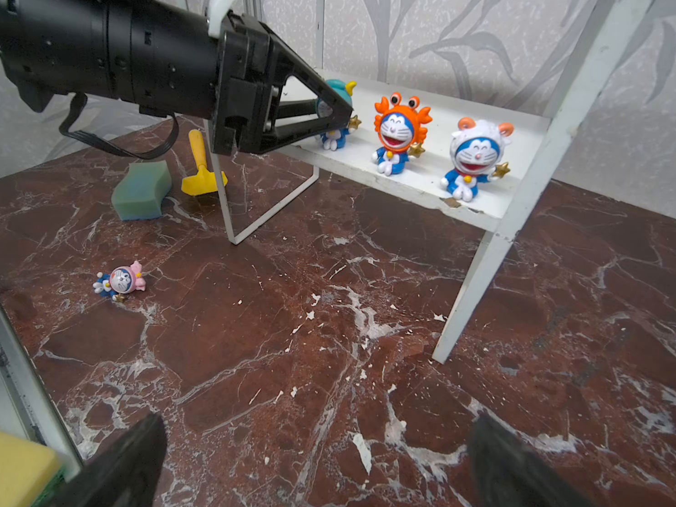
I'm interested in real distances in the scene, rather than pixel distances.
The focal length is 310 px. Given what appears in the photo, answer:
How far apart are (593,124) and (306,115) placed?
1.760 ft

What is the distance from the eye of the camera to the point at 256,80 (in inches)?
7.18

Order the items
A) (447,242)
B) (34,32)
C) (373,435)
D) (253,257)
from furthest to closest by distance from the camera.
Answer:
(447,242) > (253,257) > (373,435) > (34,32)

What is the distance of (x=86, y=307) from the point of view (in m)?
0.325

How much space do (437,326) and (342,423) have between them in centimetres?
14.4

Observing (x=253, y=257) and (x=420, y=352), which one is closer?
(x=420, y=352)

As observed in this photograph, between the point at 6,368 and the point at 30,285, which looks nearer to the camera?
the point at 6,368

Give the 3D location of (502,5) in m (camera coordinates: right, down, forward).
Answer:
(0.269, -0.385, 0.535)

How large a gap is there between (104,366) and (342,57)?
0.749 metres

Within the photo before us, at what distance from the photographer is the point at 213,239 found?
41.6cm

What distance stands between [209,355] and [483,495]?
0.272 metres

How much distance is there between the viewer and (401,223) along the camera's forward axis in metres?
0.464

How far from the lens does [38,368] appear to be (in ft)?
0.904

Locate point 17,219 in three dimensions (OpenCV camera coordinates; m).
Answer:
(-0.481, -0.048, 0.420)

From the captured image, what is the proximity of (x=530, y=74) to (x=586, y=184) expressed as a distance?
0.208m

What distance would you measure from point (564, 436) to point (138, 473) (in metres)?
0.328

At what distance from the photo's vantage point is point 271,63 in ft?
0.586

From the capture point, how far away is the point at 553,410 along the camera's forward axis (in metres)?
0.293

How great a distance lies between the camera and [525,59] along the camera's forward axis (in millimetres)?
554

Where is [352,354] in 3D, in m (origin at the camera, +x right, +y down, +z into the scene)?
(0.012, 0.096, 0.314)

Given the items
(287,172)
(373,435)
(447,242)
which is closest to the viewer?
(373,435)

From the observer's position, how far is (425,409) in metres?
0.283

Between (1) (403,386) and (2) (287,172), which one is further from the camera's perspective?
(2) (287,172)
